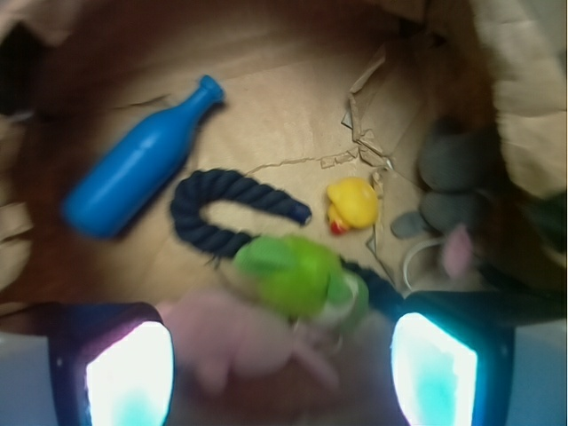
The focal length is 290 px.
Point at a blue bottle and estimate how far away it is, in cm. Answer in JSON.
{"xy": [133, 168], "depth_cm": 16.7}
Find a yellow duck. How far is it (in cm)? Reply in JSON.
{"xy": [352, 203], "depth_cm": 17.1}
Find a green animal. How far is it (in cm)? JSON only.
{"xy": [296, 276], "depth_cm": 14.3}
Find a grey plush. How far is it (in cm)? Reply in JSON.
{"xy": [457, 177], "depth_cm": 15.3}
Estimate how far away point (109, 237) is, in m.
0.172
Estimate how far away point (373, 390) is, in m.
0.186
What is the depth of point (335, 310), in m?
0.148
